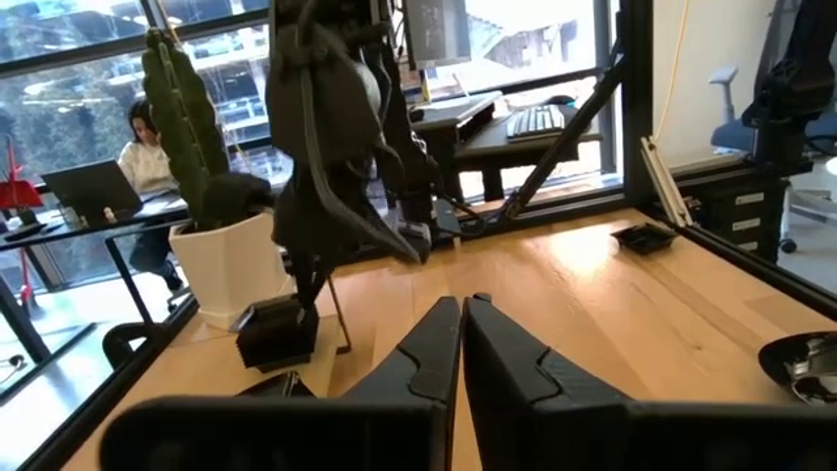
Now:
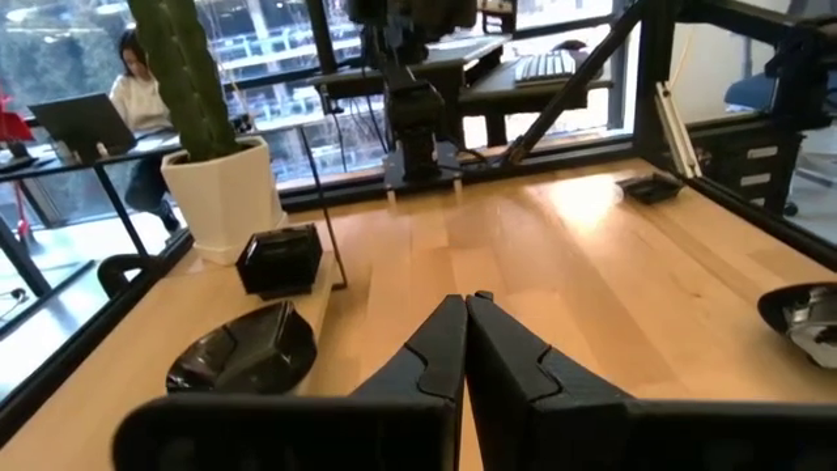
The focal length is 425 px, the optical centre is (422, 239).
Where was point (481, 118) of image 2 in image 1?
[478, 173]
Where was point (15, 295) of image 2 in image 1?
[13, 361]
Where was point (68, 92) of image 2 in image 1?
[78, 157]
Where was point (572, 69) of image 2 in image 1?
[561, 124]
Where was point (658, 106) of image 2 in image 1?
[645, 159]
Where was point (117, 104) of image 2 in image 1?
[125, 168]
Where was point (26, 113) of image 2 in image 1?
[37, 180]
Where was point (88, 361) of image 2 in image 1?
[90, 438]
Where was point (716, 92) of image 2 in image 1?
[701, 137]
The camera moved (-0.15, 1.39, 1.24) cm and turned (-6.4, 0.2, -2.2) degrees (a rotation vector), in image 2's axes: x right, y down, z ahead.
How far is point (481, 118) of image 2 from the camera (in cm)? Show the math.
In image 1: (478, 173)
Lens distortion: small
With the camera's turn undone = (478, 173) rotated by (6.4, -0.2, 2.2) degrees = (481, 126)
Parallax in y = 126 - 118 = 8 px, too small to triangulate
Estimated depth ≈ 105.7 cm
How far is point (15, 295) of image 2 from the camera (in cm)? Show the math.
In image 1: (13, 361)
Lens distortion: small
With the camera's turn undone = (13, 361) rotated by (6.4, -0.2, 2.2) degrees = (16, 296)
Parallax in x = 16 - 15 = 1 px, too small to triangulate
Estimated depth ≈ 238.4 cm
